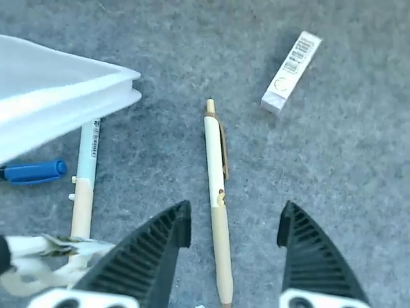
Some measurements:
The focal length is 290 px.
The longest side of the small box near column 291, row 62 is approximately 6.0 cm.
From the image, the width of the small box near column 291, row 62 is estimated at 1.5 cm.
